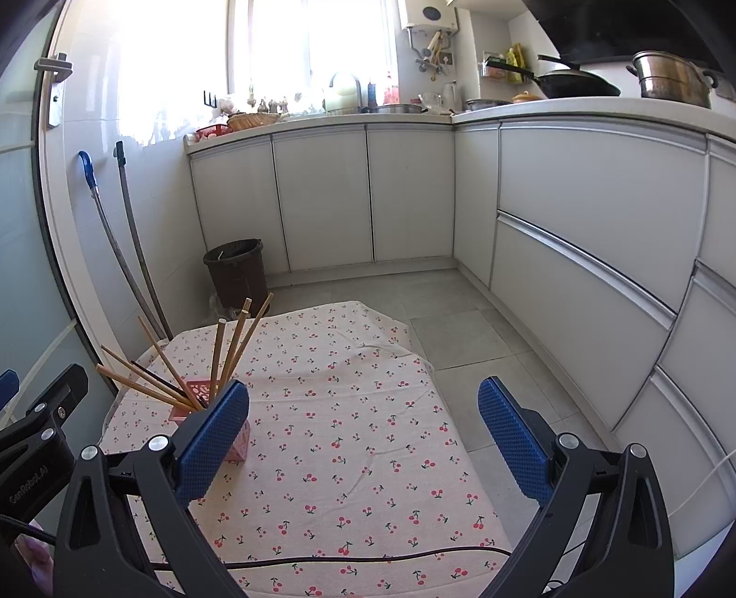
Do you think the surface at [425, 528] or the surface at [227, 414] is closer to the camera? surface at [227, 414]
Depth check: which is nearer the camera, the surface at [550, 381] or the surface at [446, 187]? surface at [550, 381]
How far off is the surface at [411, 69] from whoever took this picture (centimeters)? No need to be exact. 135
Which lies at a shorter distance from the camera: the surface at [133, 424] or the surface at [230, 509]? surface at [230, 509]
